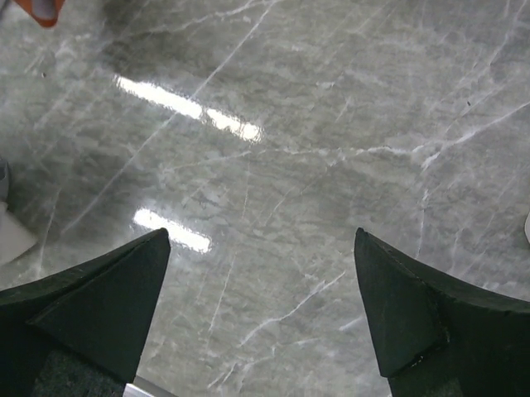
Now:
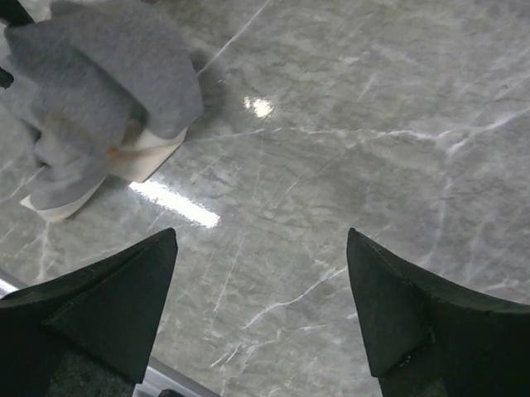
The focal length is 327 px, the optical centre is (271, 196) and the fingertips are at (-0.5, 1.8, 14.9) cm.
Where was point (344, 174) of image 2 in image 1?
[328, 191]
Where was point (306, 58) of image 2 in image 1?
[286, 84]
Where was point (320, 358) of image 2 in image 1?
[315, 372]
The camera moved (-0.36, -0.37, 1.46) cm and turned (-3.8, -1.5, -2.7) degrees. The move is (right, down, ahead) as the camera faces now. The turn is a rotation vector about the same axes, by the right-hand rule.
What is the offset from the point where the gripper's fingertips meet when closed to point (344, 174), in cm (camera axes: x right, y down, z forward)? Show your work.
In image 1: (328, 191)
Lens distortion: small
Corrected for the turn = (328, 191) rotated by (3.8, 1.5, 2.7) degrees = (338, 172)
Disparity in x = 338 - 344 = -6 px, too small to triangulate
Estimated depth: about 30.2 cm
Right of the camera = (x - centre x) * depth / focal length = (344 - 271) * 30.2 / 327 = 6.7 cm
Down from the camera = (y - centre y) * depth / focal length = (174 - 196) * 30.2 / 327 = -2.0 cm
From the fingertips = (right, down, depth) - fingertips = (6.7, -2.0, 30.2) - (-0.5, 1.8, 14.9) = (7.2, -3.8, 15.3) cm
Between the fingers? no
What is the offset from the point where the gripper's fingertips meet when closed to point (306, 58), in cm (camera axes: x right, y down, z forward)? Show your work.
In image 1: (286, 84)
Lens distortion: small
Corrected for the turn = (286, 84) rotated by (3.8, 1.5, 2.7) degrees = (301, 60)
Disparity in x = 301 - 306 = -5 px, too small to triangulate
Estimated depth: about 30.0 cm
Right of the camera: about 3.3 cm
Down from the camera: about -12.8 cm
From the fingertips = (right, down, depth) - fingertips = (3.3, -12.8, 30.0) - (-0.5, 1.8, 14.9) = (3.8, -14.6, 15.1) cm
Between the fingers? no
